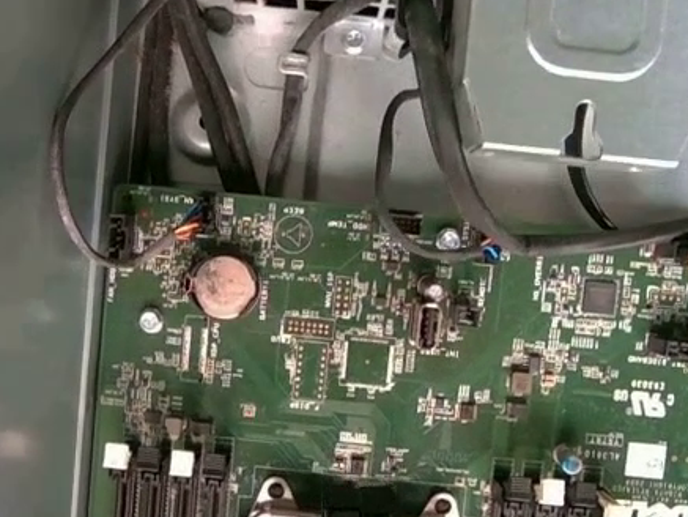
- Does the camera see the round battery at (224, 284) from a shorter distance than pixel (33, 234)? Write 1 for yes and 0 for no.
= 0
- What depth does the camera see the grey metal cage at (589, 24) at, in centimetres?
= 12
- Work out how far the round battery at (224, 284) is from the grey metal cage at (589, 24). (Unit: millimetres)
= 126
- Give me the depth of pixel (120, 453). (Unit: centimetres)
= 19
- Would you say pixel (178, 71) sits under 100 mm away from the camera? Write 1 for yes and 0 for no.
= 0
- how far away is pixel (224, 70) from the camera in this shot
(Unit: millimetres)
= 220
